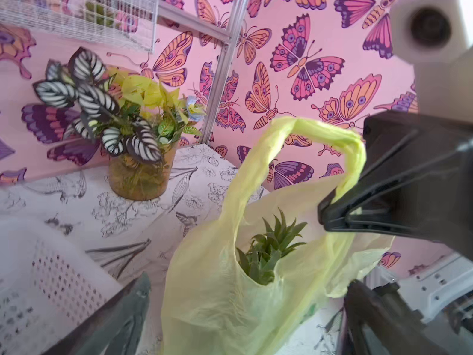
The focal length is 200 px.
Tell me which is farther from the gripper's fingertips, the plastic bag seen at column 226, row 316 or the white basket seen at column 38, row 285. The white basket
Horizontally, does moving the gripper right lead away from the potted plant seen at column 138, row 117? Yes
Is the potted plant down or up from the white basket seen at column 38, row 285 as it appears in the image? Up
Is the potted plant positioned nearer to the camera than the plastic bag seen at column 226, row 316, or farther away from it? Answer with closer or farther. Farther
